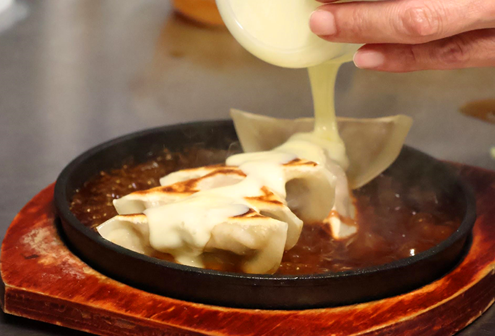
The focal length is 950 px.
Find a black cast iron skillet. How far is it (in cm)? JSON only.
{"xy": [237, 281], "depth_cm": 42.3}
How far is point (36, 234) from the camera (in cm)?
49.4
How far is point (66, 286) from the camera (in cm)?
44.7
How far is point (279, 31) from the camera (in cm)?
46.6
